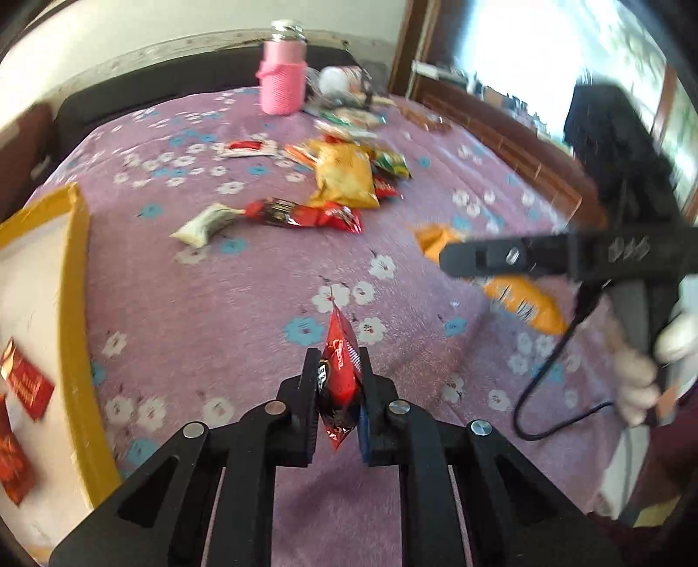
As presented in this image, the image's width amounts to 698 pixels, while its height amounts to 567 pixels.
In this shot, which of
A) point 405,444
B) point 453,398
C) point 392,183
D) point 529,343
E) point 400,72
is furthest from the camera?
point 400,72

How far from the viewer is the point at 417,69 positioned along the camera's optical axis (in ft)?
3.337

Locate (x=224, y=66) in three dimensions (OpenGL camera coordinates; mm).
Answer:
(-564, 1109, -935)

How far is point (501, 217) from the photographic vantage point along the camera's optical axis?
0.923 feet

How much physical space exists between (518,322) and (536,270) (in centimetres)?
12.6

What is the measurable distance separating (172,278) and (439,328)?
18.8 cm

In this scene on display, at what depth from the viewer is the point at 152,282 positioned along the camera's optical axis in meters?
0.159

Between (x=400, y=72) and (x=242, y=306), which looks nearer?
(x=242, y=306)

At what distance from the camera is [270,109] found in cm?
38.5

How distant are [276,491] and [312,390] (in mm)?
64

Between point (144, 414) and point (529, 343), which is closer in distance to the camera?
point (144, 414)

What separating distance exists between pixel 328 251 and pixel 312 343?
0.251 feet

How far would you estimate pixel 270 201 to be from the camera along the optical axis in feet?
0.686

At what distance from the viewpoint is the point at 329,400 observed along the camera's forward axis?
9.1cm

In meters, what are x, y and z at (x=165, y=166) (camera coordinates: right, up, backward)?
(-0.203, 0.143, -0.251)

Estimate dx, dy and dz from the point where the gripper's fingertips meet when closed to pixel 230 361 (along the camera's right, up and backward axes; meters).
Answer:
(-0.058, -0.007, -0.007)

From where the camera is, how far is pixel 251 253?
19.0 cm

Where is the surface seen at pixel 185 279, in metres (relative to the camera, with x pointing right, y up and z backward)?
(-0.104, 0.004, -0.166)

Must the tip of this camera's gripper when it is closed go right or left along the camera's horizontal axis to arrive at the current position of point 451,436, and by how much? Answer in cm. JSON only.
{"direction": "right", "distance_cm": 3.5}

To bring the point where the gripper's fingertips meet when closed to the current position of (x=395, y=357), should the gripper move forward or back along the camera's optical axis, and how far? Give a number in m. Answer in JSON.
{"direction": "forward", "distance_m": 0.024}

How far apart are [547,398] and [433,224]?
191mm

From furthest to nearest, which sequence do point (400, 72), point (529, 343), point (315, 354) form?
1. point (400, 72)
2. point (529, 343)
3. point (315, 354)

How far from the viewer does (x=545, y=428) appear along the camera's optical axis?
12.7 cm

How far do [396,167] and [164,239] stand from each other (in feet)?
0.799

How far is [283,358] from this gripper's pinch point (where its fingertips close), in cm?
3.3

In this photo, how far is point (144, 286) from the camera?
15.5 cm

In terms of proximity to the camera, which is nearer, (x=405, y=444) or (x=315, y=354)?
(x=405, y=444)
